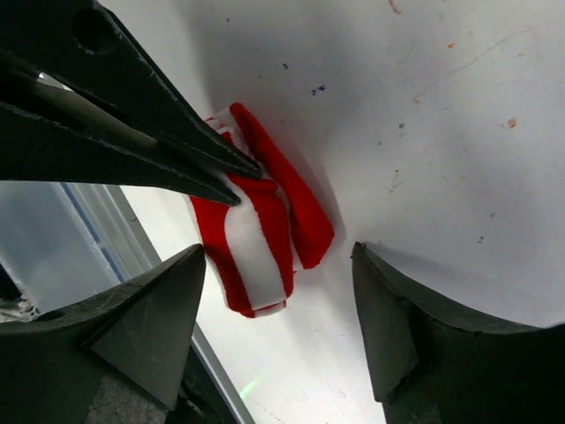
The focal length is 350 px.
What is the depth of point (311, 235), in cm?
14.6
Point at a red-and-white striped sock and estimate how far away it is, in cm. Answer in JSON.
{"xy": [267, 238], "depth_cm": 13.8}
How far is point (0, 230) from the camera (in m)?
0.51
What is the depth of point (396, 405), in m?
0.09
